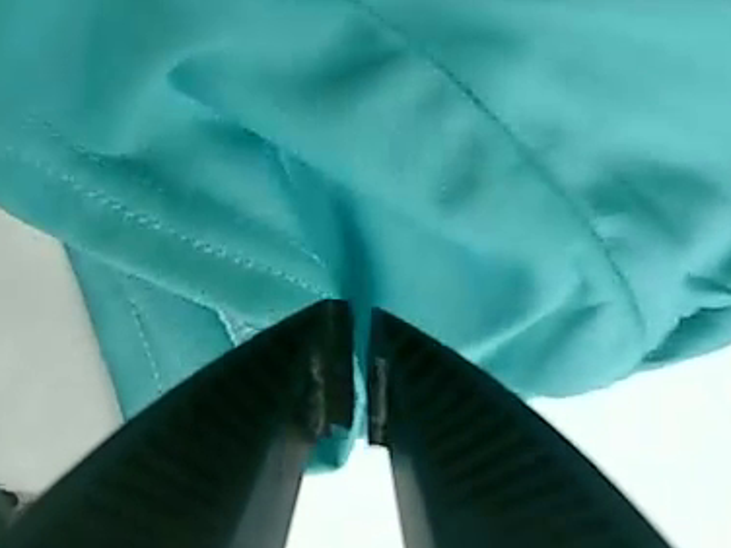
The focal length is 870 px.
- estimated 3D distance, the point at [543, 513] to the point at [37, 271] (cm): 12
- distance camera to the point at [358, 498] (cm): 20
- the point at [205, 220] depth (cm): 15
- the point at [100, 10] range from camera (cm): 14
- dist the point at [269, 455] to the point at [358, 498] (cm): 11
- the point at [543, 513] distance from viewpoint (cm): 9
